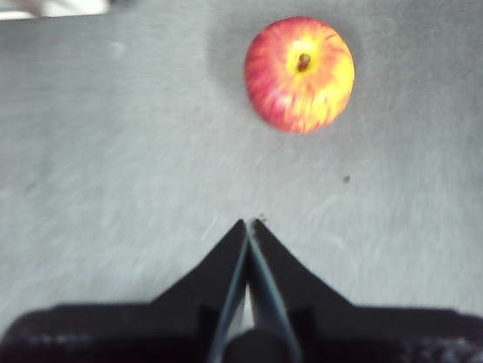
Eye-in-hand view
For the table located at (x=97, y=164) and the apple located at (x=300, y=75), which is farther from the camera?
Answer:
table
